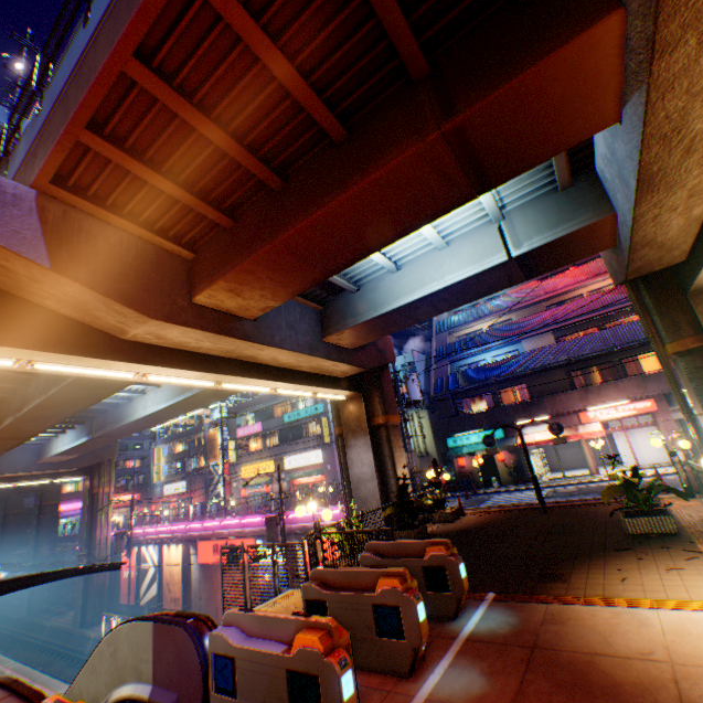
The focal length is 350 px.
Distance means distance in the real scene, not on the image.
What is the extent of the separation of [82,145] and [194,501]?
175ft

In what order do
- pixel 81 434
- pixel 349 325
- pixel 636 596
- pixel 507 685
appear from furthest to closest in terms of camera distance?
pixel 81 434 → pixel 349 325 → pixel 636 596 → pixel 507 685

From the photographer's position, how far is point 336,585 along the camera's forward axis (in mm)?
5832

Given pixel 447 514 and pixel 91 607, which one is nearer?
pixel 447 514

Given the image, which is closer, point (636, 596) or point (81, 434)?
point (636, 596)

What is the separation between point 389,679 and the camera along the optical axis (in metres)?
4.77

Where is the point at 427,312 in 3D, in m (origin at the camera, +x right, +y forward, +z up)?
(2.80, 12.97, 1.42)

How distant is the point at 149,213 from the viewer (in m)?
8.49

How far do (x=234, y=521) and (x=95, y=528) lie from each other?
17.2m

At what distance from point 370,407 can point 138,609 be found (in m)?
30.2

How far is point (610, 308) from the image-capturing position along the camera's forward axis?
24325mm

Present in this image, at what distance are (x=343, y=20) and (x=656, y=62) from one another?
4325mm

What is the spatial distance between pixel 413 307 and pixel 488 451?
7.42 meters

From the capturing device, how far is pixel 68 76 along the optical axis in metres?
6.63

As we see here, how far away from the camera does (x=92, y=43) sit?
6.10m

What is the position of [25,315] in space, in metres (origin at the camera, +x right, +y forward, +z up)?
(-7.01, 7.61, 0.79)

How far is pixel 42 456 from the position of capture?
30.0 metres

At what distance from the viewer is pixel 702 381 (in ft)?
35.6

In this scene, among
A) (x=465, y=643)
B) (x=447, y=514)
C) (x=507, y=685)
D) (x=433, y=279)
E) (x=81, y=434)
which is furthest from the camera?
(x=81, y=434)

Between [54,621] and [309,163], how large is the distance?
4759cm

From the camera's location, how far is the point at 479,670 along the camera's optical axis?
15.2 ft

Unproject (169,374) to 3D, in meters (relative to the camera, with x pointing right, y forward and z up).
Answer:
(-5.36, 10.40, -0.68)
